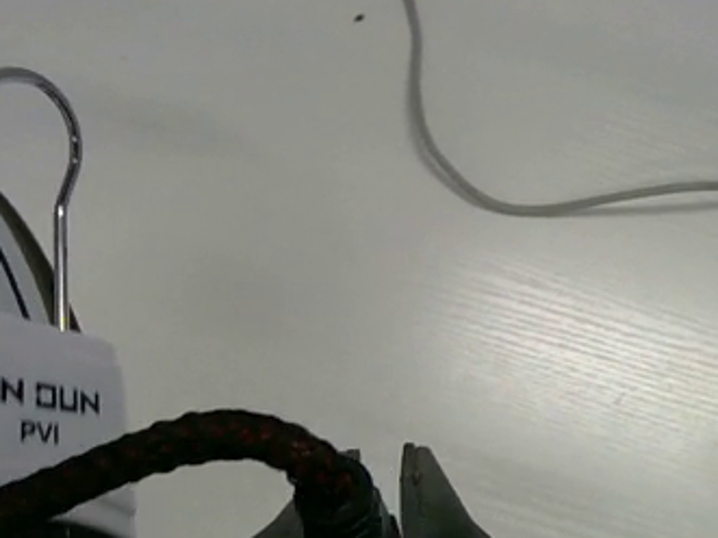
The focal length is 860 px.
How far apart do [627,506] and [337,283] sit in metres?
0.157

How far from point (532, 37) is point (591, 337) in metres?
0.148

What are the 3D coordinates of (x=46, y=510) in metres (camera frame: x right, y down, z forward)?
(-0.036, 0.028, 0.100)

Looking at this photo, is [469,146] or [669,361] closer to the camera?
[669,361]

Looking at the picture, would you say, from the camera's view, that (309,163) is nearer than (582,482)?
No

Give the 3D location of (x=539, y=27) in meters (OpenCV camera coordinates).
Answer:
(0.086, -0.114, 0.417)

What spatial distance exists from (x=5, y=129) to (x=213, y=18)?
0.109 m

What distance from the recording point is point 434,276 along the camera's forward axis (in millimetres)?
380

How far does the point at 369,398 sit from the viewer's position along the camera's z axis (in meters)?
0.364

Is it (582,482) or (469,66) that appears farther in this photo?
(469,66)

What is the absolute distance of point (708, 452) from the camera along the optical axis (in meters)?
0.349

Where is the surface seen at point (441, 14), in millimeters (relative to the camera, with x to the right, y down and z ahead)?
(40, -120, 421)

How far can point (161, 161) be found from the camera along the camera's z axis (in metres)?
0.402

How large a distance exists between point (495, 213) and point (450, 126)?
1.86 inches

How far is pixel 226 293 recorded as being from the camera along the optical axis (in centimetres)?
38.1

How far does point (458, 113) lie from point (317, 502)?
0.327 m

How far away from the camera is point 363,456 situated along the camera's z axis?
1.166 feet

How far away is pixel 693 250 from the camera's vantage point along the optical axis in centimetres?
37.8

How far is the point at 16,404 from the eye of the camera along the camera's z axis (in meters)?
0.114

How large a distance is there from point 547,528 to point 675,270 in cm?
12.8

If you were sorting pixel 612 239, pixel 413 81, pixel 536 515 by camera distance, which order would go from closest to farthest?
pixel 536 515 → pixel 612 239 → pixel 413 81

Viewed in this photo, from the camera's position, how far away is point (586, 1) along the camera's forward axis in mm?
420

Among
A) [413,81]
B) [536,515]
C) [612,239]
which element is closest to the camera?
[536,515]
